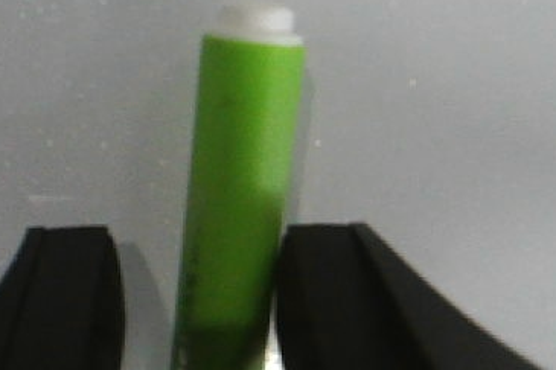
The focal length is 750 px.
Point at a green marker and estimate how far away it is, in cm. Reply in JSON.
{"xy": [250, 82], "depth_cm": 10.0}
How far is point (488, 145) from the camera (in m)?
0.126
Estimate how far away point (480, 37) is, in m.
0.123
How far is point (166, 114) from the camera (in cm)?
12.5
